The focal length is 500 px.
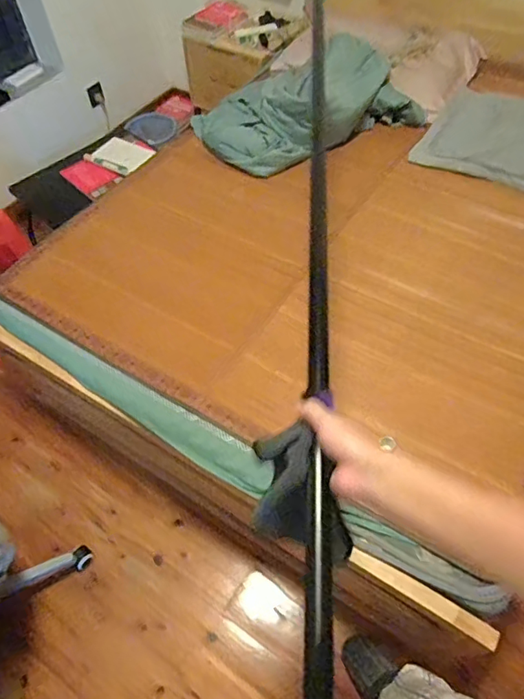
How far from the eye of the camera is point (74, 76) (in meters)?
2.184

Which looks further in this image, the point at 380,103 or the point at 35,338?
the point at 380,103

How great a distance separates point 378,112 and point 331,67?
0.756 ft

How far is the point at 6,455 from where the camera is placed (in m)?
1.589

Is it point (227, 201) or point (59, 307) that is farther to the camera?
point (227, 201)

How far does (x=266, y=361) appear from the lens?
1.238 m

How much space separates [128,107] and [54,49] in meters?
0.397

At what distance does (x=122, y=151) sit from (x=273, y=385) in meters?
1.340

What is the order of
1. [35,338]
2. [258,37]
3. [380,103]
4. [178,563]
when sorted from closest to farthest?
[35,338], [178,563], [380,103], [258,37]

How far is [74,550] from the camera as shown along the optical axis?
4.597 ft

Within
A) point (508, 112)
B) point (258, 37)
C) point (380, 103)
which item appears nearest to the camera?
point (508, 112)

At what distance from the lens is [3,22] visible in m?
1.936

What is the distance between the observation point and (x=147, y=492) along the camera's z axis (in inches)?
59.89

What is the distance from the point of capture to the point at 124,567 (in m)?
1.423

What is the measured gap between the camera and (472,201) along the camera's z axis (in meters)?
1.556

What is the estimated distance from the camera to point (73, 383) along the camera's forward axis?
4.143ft

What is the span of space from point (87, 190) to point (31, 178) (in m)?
0.328

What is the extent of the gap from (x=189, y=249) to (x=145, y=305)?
0.243 metres

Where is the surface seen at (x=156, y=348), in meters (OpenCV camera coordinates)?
(-0.270, -0.002, 1.284)

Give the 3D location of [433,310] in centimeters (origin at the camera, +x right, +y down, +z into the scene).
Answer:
(46.2, -10.6, 134.7)

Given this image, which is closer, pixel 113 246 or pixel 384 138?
pixel 113 246

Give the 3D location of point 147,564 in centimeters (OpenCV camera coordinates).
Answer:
(-32.9, 61.5, 143.2)

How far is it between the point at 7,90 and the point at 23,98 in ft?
0.212
